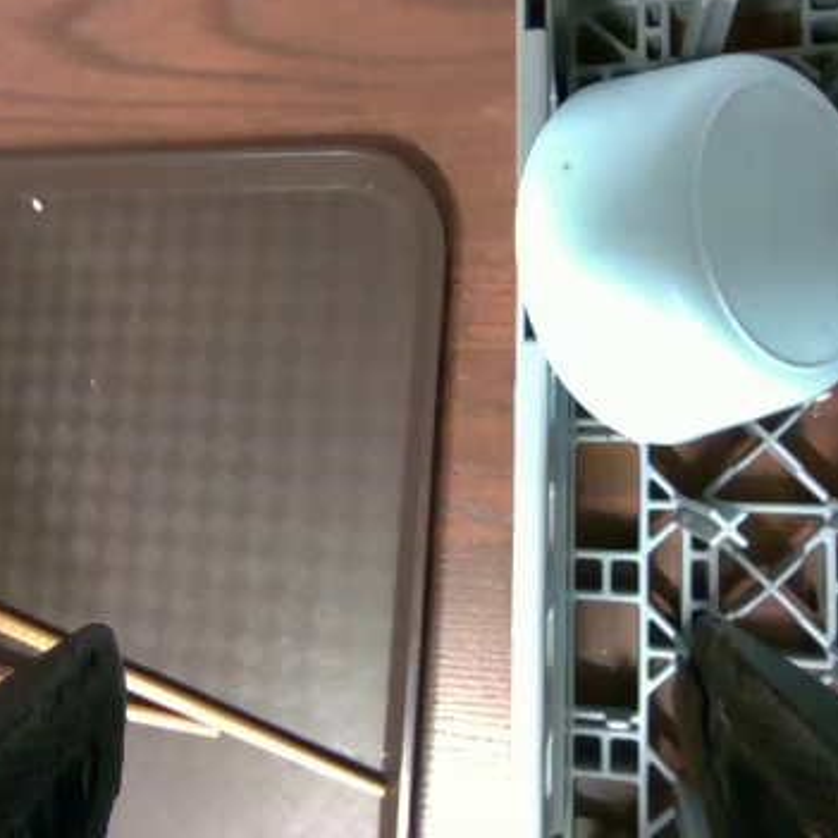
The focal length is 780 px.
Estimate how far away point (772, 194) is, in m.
0.210
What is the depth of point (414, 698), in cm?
32.1
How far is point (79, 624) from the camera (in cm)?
36.5
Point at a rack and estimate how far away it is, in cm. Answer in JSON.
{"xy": [552, 602], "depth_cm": 24.4}
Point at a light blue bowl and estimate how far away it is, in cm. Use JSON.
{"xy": [700, 242], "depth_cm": 19.8}
